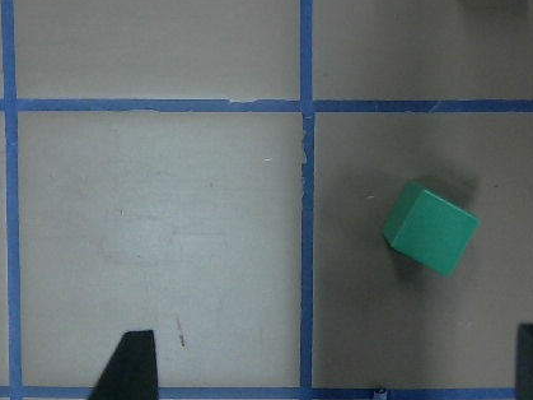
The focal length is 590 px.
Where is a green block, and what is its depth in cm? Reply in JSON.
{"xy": [428, 228], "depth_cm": 42.8}
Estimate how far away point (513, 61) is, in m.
0.472
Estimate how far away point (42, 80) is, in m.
0.471
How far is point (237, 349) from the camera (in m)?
0.486
